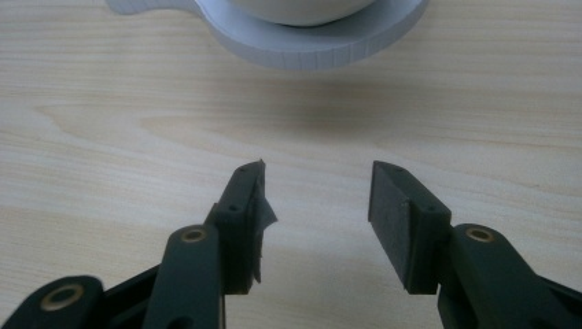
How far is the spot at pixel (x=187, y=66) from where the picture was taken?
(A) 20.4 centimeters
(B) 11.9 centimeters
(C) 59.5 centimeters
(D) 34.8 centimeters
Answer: A
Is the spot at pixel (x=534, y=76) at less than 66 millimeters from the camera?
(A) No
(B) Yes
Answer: A
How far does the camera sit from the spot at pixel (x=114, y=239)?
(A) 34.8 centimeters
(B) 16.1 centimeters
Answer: B
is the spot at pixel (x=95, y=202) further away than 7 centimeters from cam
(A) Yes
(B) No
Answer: A
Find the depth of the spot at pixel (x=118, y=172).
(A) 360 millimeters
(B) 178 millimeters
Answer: B
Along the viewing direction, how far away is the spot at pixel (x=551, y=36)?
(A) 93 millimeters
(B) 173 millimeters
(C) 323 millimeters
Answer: B
